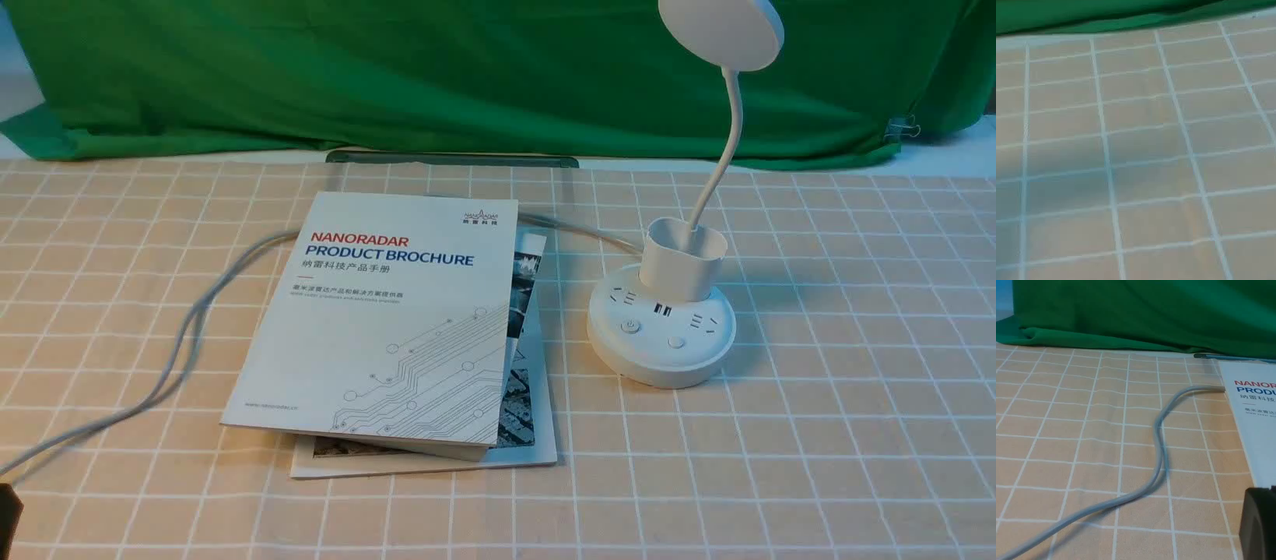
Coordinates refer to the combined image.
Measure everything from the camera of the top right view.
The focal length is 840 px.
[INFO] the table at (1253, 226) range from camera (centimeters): 40.0
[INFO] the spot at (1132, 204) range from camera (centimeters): 42.6
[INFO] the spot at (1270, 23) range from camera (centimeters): 60.2
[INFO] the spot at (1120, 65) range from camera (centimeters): 56.8
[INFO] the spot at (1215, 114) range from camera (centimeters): 49.7
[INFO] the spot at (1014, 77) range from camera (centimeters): 56.7
